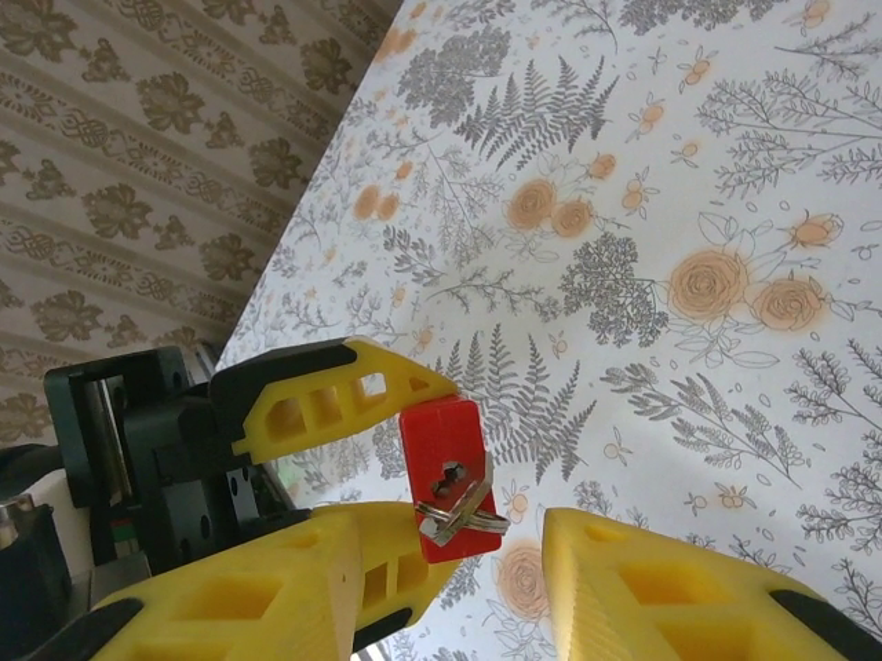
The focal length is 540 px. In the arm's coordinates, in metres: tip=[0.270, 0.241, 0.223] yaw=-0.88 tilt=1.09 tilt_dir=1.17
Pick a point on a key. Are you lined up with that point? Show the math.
Key: pixel (462, 503)
Where the gripper would land, going straight down: (766, 568)
Error right in the picture ≈ -0.023 m
Error up in the picture ≈ 0.011 m
Picture right, in the arm's axes = (cos(yaw), sin(yaw)) = (cos(-0.88), sin(-0.88)) = (0.637, -0.771)
Picture up, in the arm's axes = (-sin(yaw), cos(yaw)) = (0.771, 0.637)
Move = error right × picture right + error up × picture up = -0.023 × (0.637, -0.771) + 0.011 × (0.771, 0.637) = (-0.006, 0.025) m
Target = tip + move = (0.270, 0.241) + (-0.006, 0.025) = (0.264, 0.266) m
Distance to move = √((-0.006)² + 0.025²) = 0.026 m
Lined up (within 0.02 m)? 0.026 ≥ 0.02, so no
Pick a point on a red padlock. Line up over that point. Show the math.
Red padlock: pixel (444, 441)
Where the gripper would land, going straight down: (766, 568)
Error right in the picture ≈ -0.024 m
Error up in the picture ≈ 0.026 m
Picture right, in the arm's axes = (cos(yaw), sin(yaw)) = (cos(-0.88), sin(-0.88)) = (0.637, -0.771)
Picture up, in the arm's axes = (-sin(yaw), cos(yaw)) = (0.771, 0.637)
Move = error right × picture right + error up × picture up = -0.024 × (0.637, -0.771) + 0.026 × (0.771, 0.637) = (0.005, 0.035) m
Target = tip + move = (0.270, 0.241) + (0.005, 0.035) = (0.275, 0.276) m
Distance to move = √(0.005² + 0.035²) = 0.035 m
Lined up already (within 0.02 m)? 0.035 ≥ 0.02, so no
